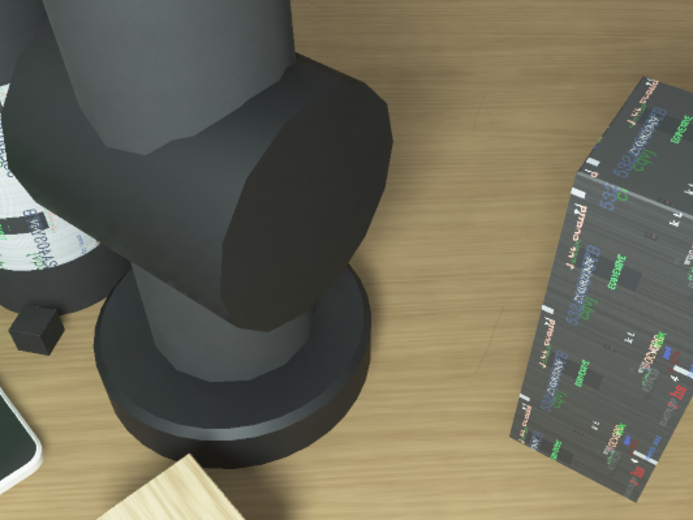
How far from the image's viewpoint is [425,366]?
0.457m

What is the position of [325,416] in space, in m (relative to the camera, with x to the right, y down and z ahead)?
(-0.010, 0.078, 0.413)

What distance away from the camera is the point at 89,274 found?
1.557ft

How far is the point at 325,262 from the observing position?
36.1cm

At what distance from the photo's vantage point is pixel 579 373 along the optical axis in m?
0.361

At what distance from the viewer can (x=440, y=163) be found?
57.3 cm

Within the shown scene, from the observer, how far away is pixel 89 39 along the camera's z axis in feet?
0.894

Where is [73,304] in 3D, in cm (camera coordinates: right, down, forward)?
(-15.5, 2.5, 48.3)

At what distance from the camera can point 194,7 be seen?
26.0cm

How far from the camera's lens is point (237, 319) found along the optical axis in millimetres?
322

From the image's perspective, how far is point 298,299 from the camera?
1.170 ft
